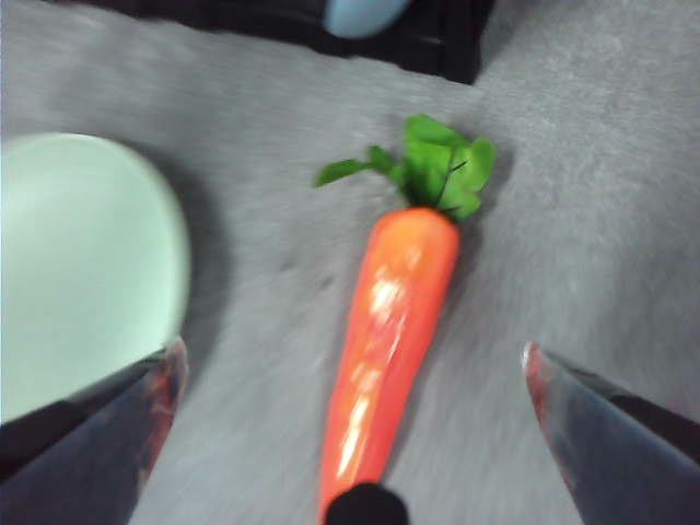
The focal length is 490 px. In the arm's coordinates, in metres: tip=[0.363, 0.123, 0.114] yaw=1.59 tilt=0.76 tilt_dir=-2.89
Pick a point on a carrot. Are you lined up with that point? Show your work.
Carrot: pixel (407, 268)
Spot straight below the gripper: (393, 386)
Gap right in the picture ~ 0.008 m
Gap up in the picture ~ 0.046 m
Picture right, in the arm's axes = (cos(yaw), sin(yaw)) = (cos(1.59), sin(1.59)) = (-0.019, 1.000)
Picture up, in the arm's axes = (-sin(yaw), cos(yaw)) = (-1.000, -0.019)
Move = gap right * picture right + gap up * picture up = 0.008 * (-0.019, 1.000) + 0.046 * (-1.000, -0.019) = (-0.046, 0.007) m
New position = tip + move = (0.363, 0.123) + (-0.046, 0.007) = (0.317, 0.130) m
Distance to move = sqrt((-0.046)**2 + 0.007**2) = 0.047 m
Lined up (within 0.02 m)? 0.047 >= 0.02, so no
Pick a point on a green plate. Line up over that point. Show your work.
Green plate: pixel (95, 246)
Spot straight below the gripper: (393, 386)
Gap right in the picture ~ -0.173 m
Gap up in the picture ~ 0.082 m
Picture right, in the arm's axes = (cos(yaw), sin(yaw)) = (cos(1.59), sin(1.59)) = (-0.019, 1.000)
Picture up, in the arm's axes = (-sin(yaw), cos(yaw)) = (-1.000, -0.019)
Move = gap right * picture right + gap up * picture up = -0.173 * (-0.019, 1.000) + 0.082 * (-1.000, -0.019) = (-0.079, -0.175) m
New position = tip + move = (0.363, 0.123) + (-0.079, -0.175) = (0.284, -0.052) m
Distance to move = sqrt((-0.079)**2 + (-0.175)**2) = 0.192 m
Lined up before the move (within 0.02 m)? 0.192 >= 0.02, so no
